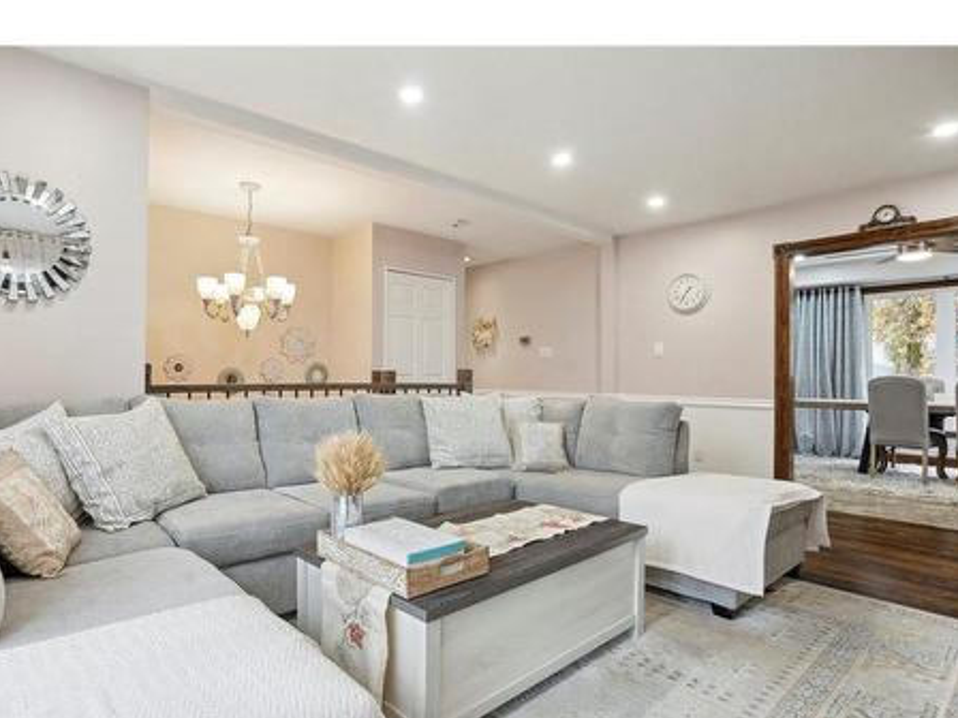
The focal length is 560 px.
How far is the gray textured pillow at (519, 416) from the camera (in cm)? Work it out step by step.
Opposite edges: (515, 395), (515, 451)
Real size ≈ 35.6 cm
Size in the image = 451 − 395 = 56 px
Depth = focal length × real size / size in the image = 560 × 35.6 / 56 = 356.0 cm
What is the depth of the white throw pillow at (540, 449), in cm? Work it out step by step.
Opposite edges: (513, 445), (564, 445)
Real size ≈ 30.7 cm
Size in the image = 564 − 513 = 51 px
Depth = focal length × real size / size in the image = 560 × 30.7 / 51 = 337.1 cm
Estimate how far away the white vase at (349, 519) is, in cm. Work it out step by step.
Opposite edges: (341, 495), (341, 537)
Real size ≈ 12.5 cm
Size in the image = 537 − 495 = 42 px
Depth = focal length × real size / size in the image = 560 × 12.5 / 42 = 166.7 cm
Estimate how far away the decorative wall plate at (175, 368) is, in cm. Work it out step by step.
Opposite edges: (160, 368), (193, 368)
Real size ≈ 28.8 cm
Size in the image = 193 − 160 = 33 px
Depth = focal length × real size / size in the image = 560 × 28.8 / 33 = 488.7 cm
